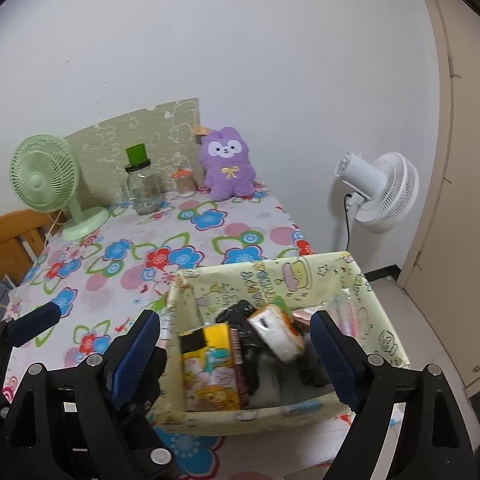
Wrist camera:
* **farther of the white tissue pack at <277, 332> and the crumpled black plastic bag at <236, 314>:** crumpled black plastic bag
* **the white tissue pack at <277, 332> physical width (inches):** 1.1
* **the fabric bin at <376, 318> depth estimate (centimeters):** 16.6
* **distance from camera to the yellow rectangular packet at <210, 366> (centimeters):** 16.4
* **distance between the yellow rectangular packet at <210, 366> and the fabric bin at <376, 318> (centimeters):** 14.8
